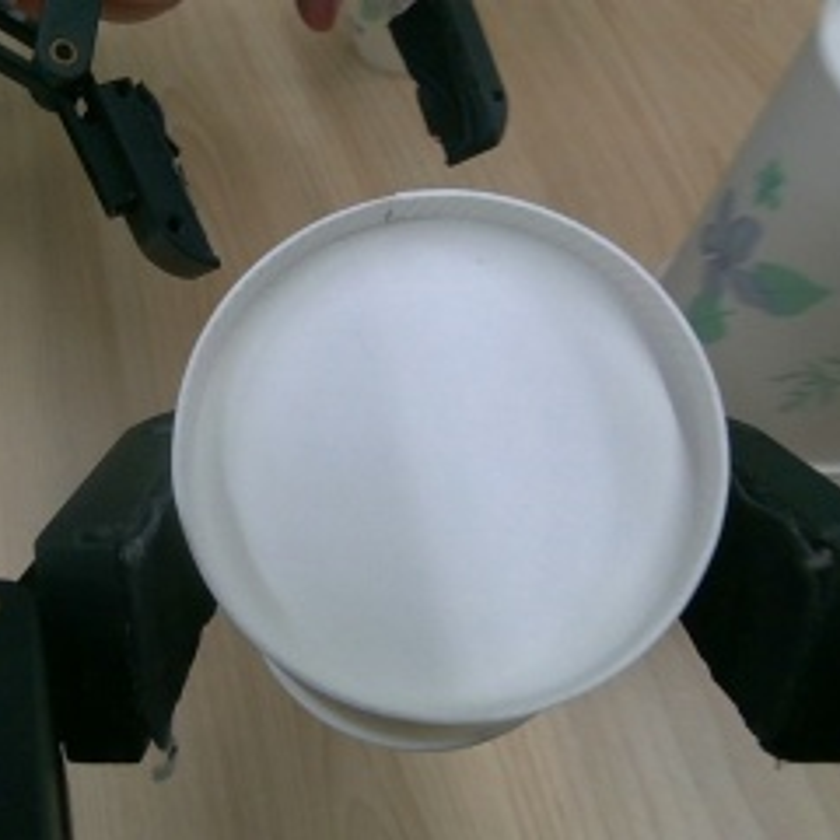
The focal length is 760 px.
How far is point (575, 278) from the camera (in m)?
0.08
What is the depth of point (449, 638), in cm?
7.0
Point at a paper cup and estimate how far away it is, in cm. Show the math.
Position in the image: (453, 463)
Opposite edges: (206, 579), (692, 337)
Apparent size = sqrt((692 - 206)^2 + (579 - 337)^2) = 543 px
True size ≈ 5.2 cm
Depth = focal length * true size / apparent size = 760 * 5.2 / 543 = 7.3 cm
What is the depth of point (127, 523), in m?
0.07
